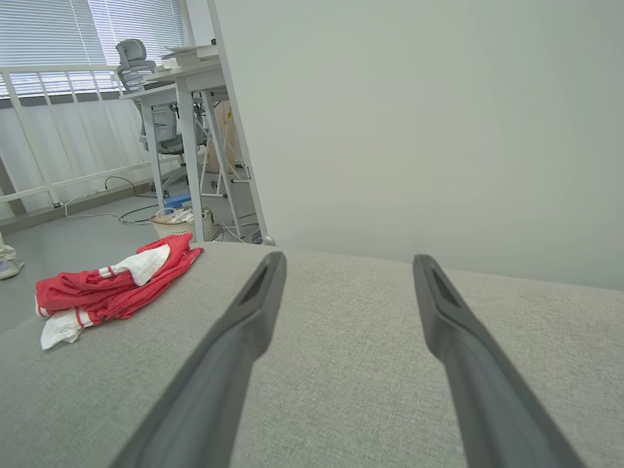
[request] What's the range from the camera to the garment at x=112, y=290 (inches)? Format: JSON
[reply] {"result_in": 17.2}
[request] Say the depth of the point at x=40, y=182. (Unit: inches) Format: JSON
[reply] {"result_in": 101.1}
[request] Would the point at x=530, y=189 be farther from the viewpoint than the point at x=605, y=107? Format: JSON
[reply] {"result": true}
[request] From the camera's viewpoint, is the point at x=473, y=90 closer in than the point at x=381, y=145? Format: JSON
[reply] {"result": true}
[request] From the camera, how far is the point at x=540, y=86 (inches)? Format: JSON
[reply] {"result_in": 17.5}
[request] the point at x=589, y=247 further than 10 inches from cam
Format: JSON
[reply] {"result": true}
